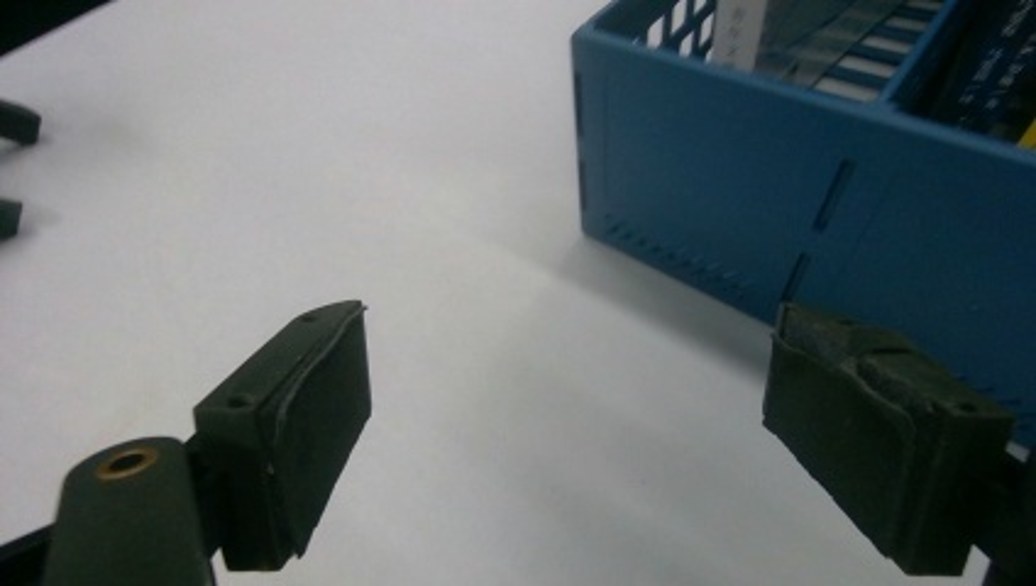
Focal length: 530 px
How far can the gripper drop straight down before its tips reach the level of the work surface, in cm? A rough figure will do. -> 8 centimeters.
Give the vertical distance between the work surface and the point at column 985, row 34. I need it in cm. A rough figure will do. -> 7 centimeters.
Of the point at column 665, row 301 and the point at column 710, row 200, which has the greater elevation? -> The point at column 710, row 200.
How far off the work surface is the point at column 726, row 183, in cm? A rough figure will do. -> 6 centimeters.
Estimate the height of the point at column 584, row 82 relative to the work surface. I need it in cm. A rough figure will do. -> 7 centimeters.
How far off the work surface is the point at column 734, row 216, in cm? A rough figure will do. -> 5 centimeters.
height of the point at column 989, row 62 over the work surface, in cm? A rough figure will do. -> 6 centimeters.
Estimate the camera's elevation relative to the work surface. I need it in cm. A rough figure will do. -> 17 centimeters.
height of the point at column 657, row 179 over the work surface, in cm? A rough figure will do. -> 5 centimeters.
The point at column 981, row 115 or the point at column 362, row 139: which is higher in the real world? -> The point at column 981, row 115.
